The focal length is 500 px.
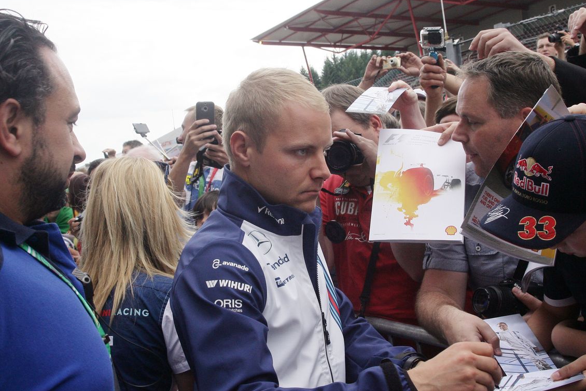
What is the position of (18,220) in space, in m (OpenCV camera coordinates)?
(-0.69, 0.06, 1.25)

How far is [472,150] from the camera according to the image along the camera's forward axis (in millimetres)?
2077

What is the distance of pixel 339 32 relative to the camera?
23.2 m

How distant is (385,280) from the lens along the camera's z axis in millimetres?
2530

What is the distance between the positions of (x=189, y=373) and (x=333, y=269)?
107cm

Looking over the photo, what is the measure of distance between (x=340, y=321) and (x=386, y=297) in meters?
0.77

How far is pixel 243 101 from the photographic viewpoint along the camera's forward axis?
5.68 ft

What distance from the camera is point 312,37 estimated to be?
23497 mm

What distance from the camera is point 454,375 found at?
1315mm

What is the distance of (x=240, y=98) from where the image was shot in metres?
1.75

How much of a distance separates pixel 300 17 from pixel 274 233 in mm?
21041

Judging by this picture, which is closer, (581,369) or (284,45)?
(581,369)

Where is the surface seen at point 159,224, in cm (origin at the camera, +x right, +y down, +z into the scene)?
(-62, 13, 231)

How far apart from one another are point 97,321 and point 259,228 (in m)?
0.55

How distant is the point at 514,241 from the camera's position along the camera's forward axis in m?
1.57

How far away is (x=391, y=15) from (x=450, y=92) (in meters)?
19.9

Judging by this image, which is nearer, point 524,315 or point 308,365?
point 308,365

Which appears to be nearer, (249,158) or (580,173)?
(580,173)

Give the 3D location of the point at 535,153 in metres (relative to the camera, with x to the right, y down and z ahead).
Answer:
(0.73, -0.12, 1.49)

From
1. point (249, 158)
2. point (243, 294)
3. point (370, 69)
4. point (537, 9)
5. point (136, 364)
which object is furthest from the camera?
point (537, 9)

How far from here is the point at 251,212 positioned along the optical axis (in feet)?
5.30

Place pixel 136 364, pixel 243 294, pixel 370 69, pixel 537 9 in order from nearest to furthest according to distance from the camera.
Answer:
1. pixel 243 294
2. pixel 136 364
3. pixel 370 69
4. pixel 537 9

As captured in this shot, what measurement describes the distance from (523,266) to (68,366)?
5.71 ft
